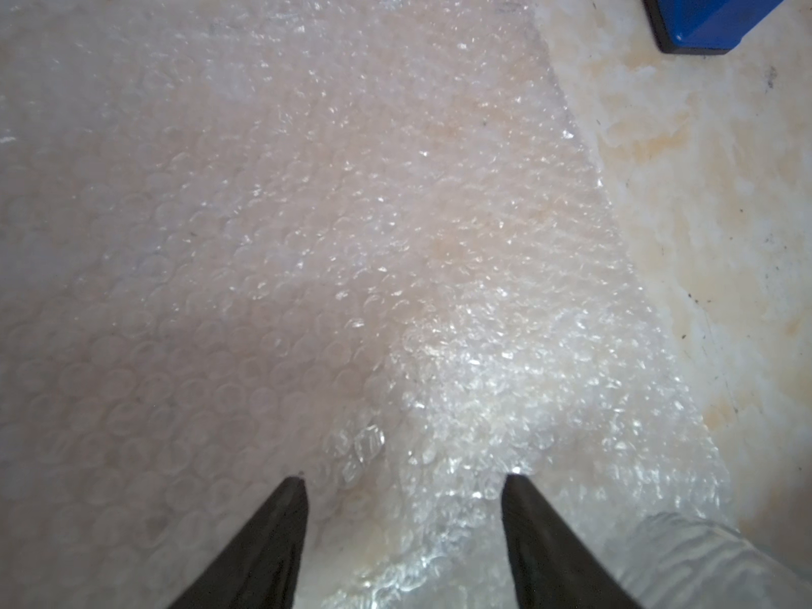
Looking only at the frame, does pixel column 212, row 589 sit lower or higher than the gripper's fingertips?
lower

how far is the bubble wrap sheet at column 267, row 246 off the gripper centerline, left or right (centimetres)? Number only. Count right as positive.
-5.0

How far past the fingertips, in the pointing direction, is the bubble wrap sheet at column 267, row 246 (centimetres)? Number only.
5.9

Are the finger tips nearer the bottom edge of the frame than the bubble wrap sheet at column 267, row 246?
yes

